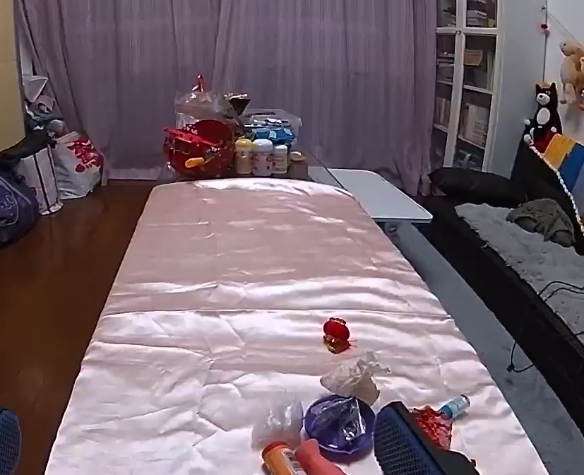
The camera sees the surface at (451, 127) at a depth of 2.360 m.
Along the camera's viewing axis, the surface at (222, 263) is 0.750 m out.
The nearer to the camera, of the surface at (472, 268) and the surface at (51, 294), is the surface at (51, 294).
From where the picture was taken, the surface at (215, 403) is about 0.444 m away.
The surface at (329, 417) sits 0.403 m from the camera.
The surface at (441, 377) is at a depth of 0.515 m.
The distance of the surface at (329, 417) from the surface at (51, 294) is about 1.266 m.
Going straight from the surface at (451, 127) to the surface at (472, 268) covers 1.122 m.
